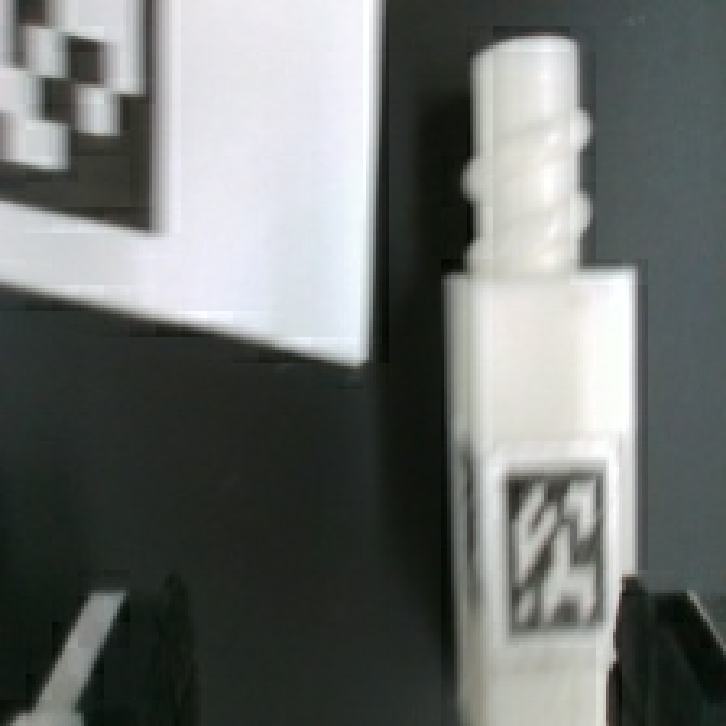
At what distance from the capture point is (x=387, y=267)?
4.86 inches

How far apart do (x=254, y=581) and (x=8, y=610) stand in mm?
62

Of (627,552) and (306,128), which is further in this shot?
(306,128)

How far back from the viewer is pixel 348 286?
12.4 cm

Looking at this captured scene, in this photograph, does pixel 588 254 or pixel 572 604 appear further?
pixel 588 254

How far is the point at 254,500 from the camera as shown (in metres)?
0.13

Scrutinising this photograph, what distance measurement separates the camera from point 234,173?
0.12 metres

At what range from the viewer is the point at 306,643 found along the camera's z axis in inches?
5.14

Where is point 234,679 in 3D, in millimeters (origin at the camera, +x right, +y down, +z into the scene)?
(-34, 46, 131)

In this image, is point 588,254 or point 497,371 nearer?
point 497,371

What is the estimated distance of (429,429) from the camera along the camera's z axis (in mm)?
127

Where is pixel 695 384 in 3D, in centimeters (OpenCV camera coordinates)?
(8.1, 0.4, 12.7)

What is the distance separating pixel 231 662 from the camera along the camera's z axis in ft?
0.43

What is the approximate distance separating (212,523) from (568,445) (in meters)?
0.08

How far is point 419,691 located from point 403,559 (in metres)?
0.02

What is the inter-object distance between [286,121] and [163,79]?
0.094 feet

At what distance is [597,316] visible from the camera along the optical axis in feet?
0.31

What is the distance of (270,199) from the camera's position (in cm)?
12.2

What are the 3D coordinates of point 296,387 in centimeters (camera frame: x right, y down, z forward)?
(-1.8, 0.4, 12.5)
